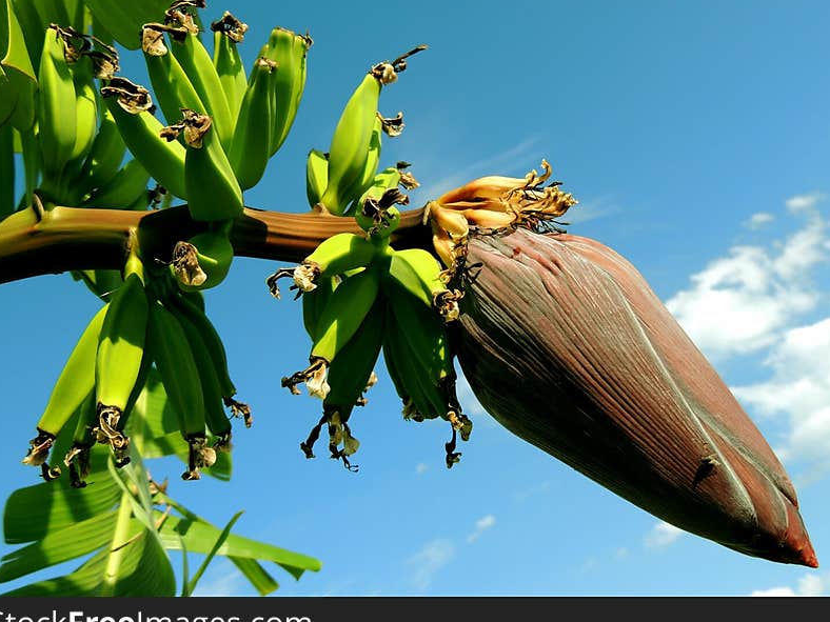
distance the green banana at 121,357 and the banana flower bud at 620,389 11.1 in
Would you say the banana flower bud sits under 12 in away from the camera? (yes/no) No
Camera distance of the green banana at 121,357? 28.5 in
